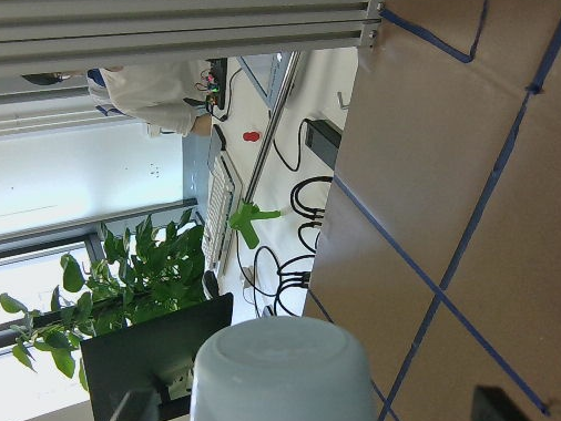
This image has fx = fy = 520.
Query: Next, the distance between point (256, 150) and point (436, 311). (Unit: mm) No need to be exact. Reply in plain English.
Result: The straight-line distance between point (256, 150) and point (436, 311) is 658 millimeters.
Query: Find the difference in distance from the camera, point (376, 335) versus point (436, 311). (Unit: mm) No need to be exact. Reply in plain English.
Result: From the camera, point (376, 335) is more distant than point (436, 311) by 129 millimeters.
Query: From the camera, how far is point (553, 215)? (Unit: mm) No need to be exact. Reply in plain English.
Result: The z-distance from the camera to point (553, 215) is 443 millimeters.
